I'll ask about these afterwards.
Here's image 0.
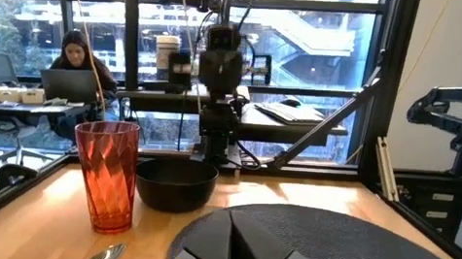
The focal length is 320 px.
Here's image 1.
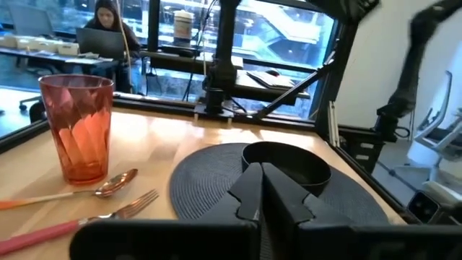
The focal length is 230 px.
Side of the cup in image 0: left.
